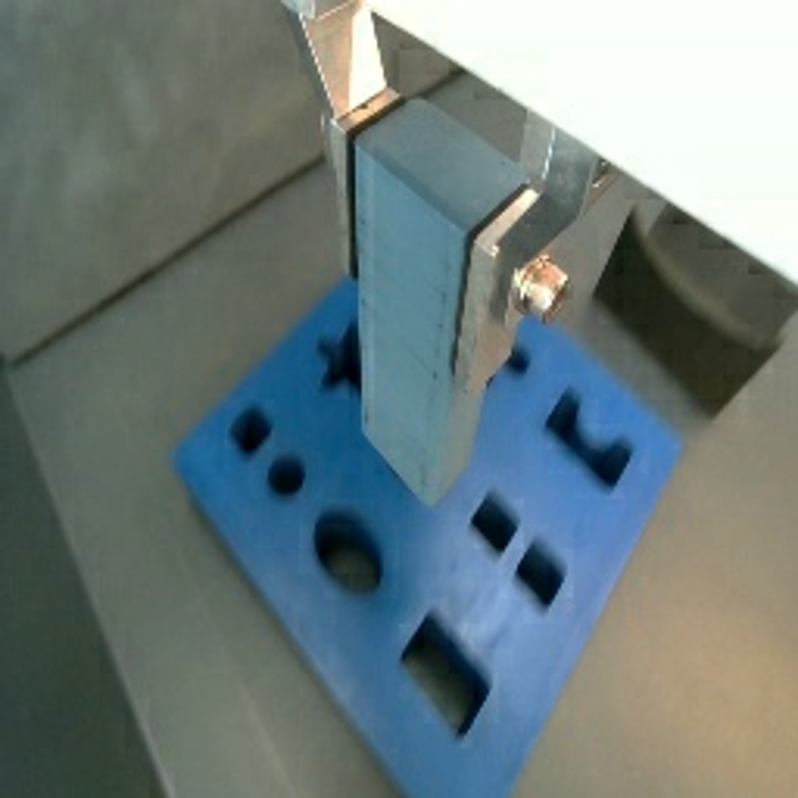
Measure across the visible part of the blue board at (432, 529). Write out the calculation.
Physical size ≈ 22.6 cm
Edges: (305, 657), (596, 366)
Apparent size = √((596 − 305)² + (657 − 366)²) = 412 px
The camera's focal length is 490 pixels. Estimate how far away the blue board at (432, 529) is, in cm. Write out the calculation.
Distance from the camera = focal length × physical size / apparent size = 490 × 22.6 / 412 = 26.9 cm
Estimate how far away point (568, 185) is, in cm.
9.9
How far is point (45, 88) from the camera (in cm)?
34.6
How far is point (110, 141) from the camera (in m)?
0.370
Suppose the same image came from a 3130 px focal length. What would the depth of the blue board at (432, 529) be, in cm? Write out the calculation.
Distance from the camera = focal length × physical size / apparent size = 3130 × 22.6 / 412 = 171.7 cm
